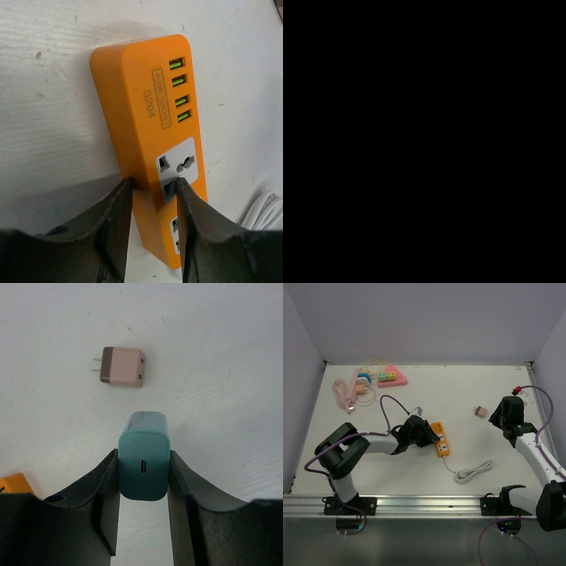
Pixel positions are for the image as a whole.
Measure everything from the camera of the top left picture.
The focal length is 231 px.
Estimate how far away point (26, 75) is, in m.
0.104
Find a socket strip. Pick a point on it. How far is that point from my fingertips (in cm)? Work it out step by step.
Where the fingertips would meet: at (154, 181), depth ≈ 14.8 cm
Socket strip: at (152, 118), depth ≈ 12.1 cm
Forward = object depth − fingertip depth = 12.1 − 14.8 = -2.7 cm
Right of the fingertips ≈ 0.0 cm
Down from the fingertips ≈ -3.8 cm
Straight-line distance = √(forward² + right² + down²) = √((-2.7)² + 0.0² + (-3.8)²) = 4.7 cm
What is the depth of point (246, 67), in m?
0.235
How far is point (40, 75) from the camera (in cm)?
10.8
